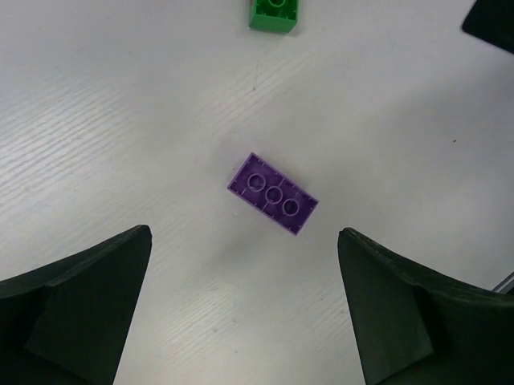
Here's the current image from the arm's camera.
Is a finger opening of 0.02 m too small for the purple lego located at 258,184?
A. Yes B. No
A. Yes
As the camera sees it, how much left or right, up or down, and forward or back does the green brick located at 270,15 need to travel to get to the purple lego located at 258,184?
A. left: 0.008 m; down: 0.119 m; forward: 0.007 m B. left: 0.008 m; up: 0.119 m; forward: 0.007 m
A. left: 0.008 m; down: 0.119 m; forward: 0.007 m
